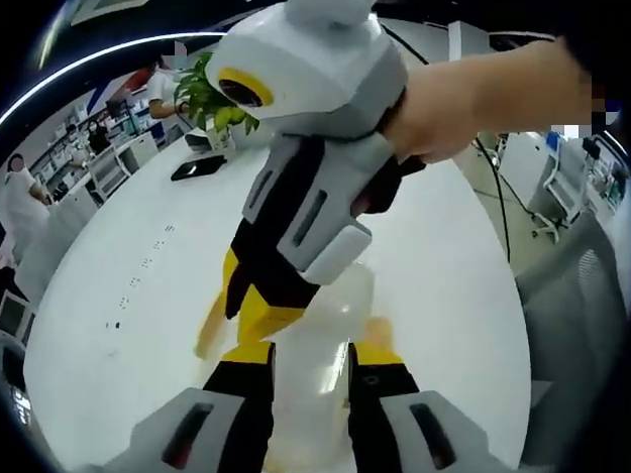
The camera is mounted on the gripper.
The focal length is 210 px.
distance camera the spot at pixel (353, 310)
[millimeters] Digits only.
218
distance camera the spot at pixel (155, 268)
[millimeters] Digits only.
277
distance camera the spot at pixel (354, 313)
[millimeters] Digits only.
216
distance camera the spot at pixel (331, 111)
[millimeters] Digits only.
66
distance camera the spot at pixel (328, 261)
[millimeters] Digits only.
87
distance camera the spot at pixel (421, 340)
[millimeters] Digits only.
185
